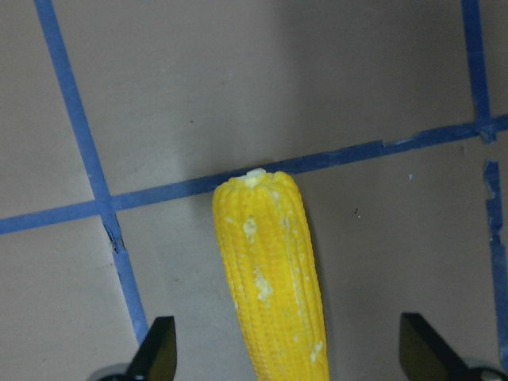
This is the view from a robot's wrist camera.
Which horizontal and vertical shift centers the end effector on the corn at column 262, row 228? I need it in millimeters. left by 9 mm and up by 37 mm
